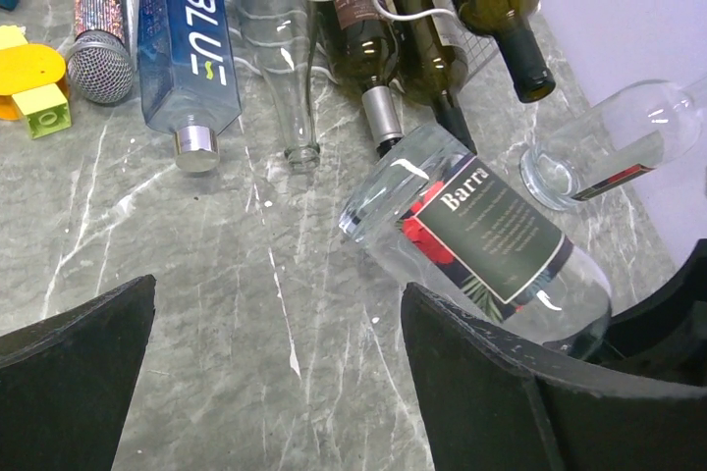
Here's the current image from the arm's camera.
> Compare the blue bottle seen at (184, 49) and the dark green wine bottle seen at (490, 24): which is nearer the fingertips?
blue bottle
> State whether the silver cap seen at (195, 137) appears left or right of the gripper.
left
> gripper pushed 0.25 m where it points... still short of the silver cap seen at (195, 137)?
no
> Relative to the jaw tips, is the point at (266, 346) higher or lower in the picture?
lower
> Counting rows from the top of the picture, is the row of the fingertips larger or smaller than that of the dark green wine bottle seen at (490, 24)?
larger
